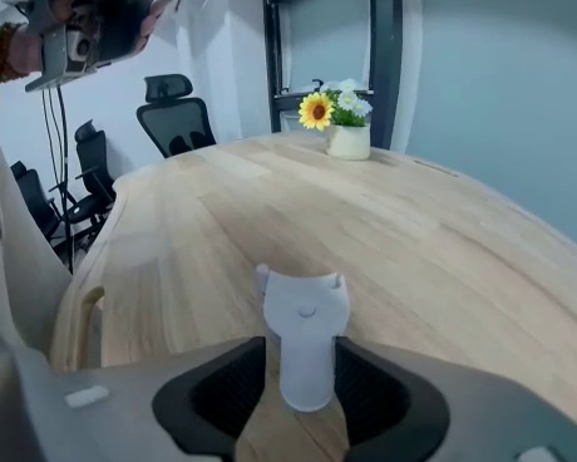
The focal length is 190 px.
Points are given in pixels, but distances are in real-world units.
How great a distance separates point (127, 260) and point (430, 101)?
1019mm

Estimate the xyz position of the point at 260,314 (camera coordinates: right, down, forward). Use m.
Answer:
(-0.021, 0.059, 0.127)

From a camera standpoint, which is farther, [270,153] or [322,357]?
[270,153]

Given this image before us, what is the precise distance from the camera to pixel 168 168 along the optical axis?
49.7 cm

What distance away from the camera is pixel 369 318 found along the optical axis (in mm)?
116

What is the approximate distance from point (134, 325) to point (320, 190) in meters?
0.279

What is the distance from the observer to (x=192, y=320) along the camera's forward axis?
12.4 cm

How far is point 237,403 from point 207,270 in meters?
0.118

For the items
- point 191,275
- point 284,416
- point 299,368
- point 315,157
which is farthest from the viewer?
point 315,157

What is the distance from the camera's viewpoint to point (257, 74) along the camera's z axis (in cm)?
112.3

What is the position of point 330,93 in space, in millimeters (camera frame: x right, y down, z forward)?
(85, -293, 350)

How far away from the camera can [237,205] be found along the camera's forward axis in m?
0.264

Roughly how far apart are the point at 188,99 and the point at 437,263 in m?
1.496

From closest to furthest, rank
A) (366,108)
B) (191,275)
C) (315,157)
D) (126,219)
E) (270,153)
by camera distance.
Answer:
(191,275)
(126,219)
(366,108)
(315,157)
(270,153)

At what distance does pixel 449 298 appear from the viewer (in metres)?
0.118

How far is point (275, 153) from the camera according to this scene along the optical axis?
1.633ft

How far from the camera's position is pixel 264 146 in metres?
0.596

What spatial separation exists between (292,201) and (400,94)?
32.35 inches

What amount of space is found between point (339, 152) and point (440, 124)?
57.6cm

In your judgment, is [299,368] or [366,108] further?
[366,108]

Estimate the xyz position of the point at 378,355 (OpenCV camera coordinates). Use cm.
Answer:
(4.2, 5.9, 7.3)

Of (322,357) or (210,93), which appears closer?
(322,357)

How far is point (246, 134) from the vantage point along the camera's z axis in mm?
1305
